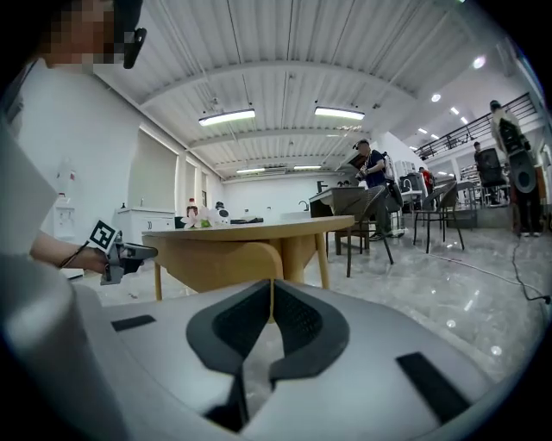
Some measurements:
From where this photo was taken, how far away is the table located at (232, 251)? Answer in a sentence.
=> Its depth is about 0.17 m.
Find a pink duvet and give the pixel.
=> I can't see the pink duvet here.
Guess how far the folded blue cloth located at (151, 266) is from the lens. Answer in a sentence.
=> I'd need a view that shows the folded blue cloth, and this one doesn't.
